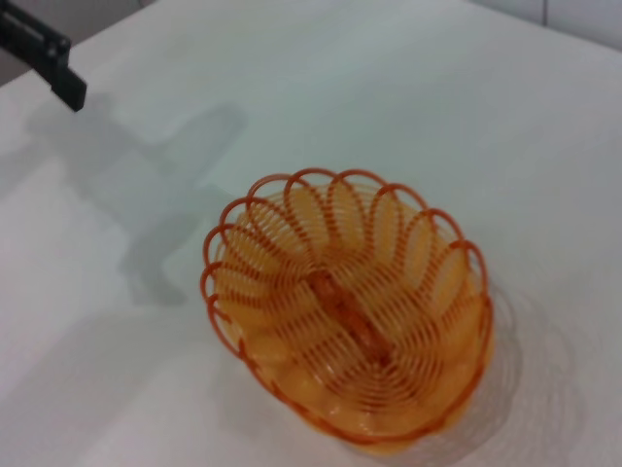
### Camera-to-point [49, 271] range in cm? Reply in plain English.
The depth is 44.4 centimeters.

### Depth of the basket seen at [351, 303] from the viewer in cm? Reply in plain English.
34.6 centimeters from the camera.

